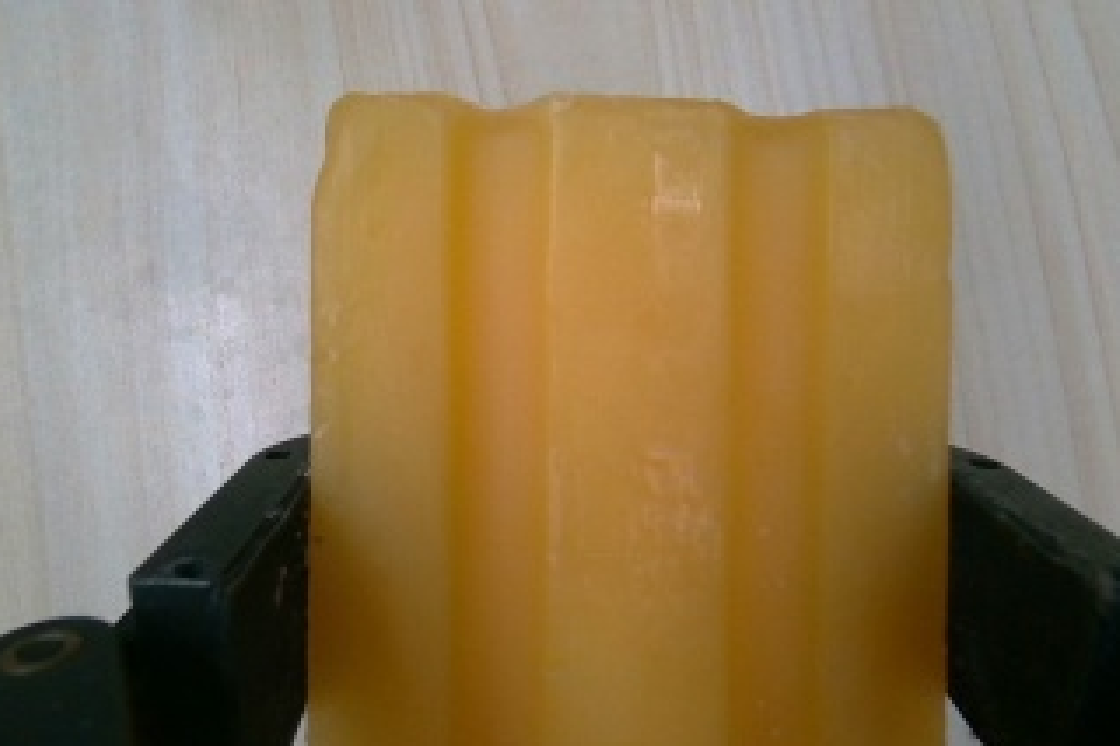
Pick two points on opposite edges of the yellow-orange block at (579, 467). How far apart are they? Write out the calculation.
Physical size ~ 6.6 cm
Opposite edges: (313, 467), (946, 467)
Size in the image = 946 - 313 = 633 px
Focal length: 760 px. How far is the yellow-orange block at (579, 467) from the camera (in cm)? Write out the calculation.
Distance = focal length * physical size / size in the image = 760 * 6.6 / 633 = 7.9 cm
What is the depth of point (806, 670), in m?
0.08
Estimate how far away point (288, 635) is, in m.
0.08
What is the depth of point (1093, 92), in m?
0.18
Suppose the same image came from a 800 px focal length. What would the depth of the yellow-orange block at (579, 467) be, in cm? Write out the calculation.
Distance = focal length * physical size / size in the image = 800 * 6.6 / 633 = 8.3 cm
